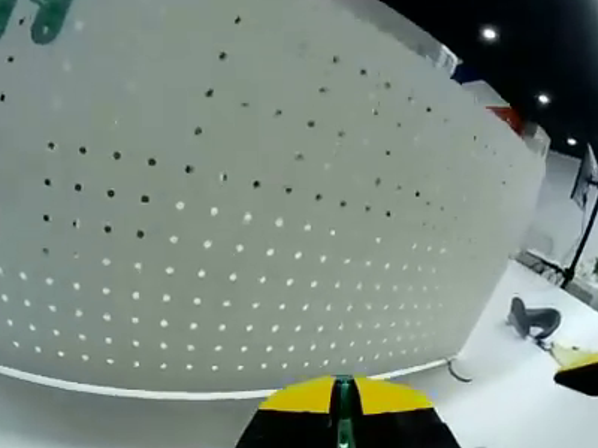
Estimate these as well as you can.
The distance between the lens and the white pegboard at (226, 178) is 21.6 cm.
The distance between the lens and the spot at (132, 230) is 20.3 cm.
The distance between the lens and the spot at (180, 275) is 23.0 cm.
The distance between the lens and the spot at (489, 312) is 73.6 cm.
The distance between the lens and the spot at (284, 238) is 25.2 cm.
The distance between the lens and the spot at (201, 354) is 26.6 cm.
